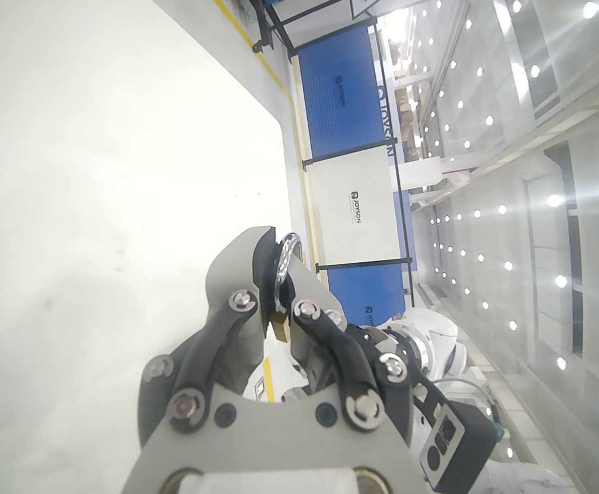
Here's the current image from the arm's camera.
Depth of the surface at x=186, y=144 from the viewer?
Approximately 1.1 feet.
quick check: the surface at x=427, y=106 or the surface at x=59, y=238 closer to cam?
The surface at x=59, y=238.
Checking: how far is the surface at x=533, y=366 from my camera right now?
Approximately 13.2 feet.
